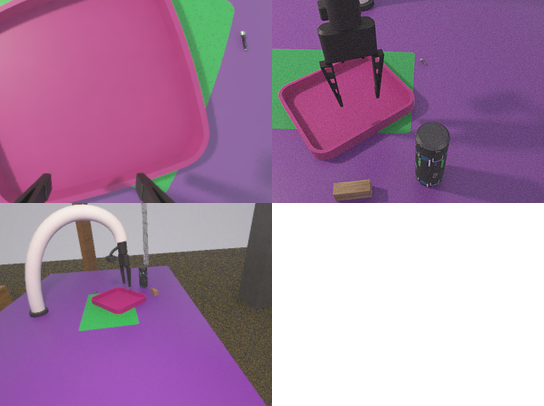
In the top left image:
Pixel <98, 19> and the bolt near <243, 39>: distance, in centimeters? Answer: 18.2cm
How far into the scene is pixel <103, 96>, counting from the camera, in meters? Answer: 0.213m
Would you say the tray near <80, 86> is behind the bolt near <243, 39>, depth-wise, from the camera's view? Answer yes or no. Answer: no
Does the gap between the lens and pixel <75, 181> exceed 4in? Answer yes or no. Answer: yes
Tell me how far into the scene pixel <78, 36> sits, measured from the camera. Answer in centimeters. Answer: 20.4cm
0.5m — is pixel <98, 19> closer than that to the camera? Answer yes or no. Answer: yes
